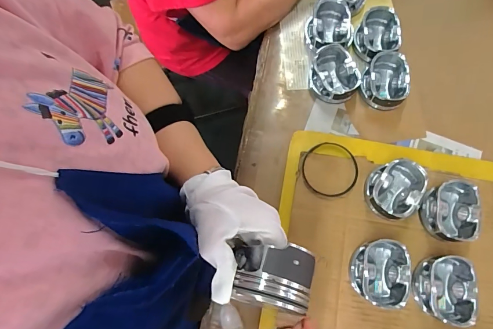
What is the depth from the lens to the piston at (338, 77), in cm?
54.1
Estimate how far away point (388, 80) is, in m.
0.521
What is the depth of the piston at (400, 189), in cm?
48.7
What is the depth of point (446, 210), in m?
0.460
